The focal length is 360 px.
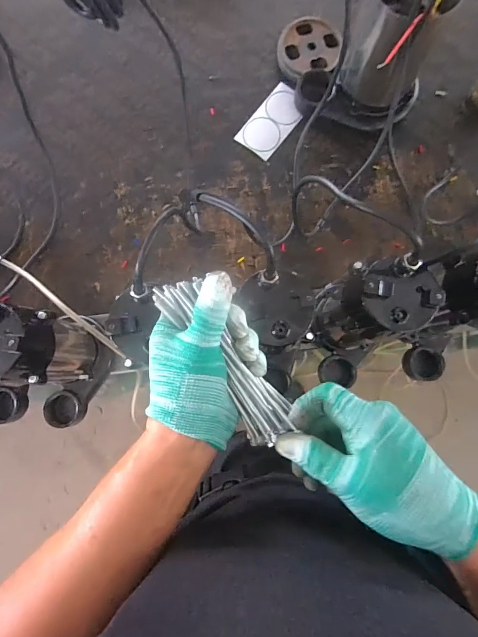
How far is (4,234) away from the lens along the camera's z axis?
2.032 ft

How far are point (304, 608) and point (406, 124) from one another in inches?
28.94

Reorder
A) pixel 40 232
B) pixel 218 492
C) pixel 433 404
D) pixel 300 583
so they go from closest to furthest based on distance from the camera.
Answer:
pixel 300 583, pixel 218 492, pixel 40 232, pixel 433 404

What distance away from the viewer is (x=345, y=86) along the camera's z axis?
60.6 centimetres

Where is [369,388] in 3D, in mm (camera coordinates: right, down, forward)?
(516, 278, 1443)

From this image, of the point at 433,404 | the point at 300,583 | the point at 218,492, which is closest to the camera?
the point at 300,583

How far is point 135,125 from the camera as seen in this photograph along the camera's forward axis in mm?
652

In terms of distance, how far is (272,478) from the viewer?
0.375 m

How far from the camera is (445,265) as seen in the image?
0.452m

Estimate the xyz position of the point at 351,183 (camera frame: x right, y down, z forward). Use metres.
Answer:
(0.200, -0.240, 0.646)

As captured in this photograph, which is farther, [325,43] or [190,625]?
[325,43]

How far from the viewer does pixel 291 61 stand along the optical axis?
0.653 metres

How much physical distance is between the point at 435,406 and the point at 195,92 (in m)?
1.327

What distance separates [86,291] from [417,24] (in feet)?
1.959

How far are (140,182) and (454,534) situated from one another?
0.634 meters

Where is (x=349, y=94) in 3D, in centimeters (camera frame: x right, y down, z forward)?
(18.4, -37.4, 60.7)

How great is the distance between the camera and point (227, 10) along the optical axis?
2.259 feet

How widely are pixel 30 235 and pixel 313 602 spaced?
656 millimetres

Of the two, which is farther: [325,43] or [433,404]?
[433,404]

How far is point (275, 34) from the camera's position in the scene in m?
0.677

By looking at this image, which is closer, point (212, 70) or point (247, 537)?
point (247, 537)

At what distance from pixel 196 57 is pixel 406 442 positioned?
0.723 meters

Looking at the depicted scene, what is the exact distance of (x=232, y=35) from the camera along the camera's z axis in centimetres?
67.9
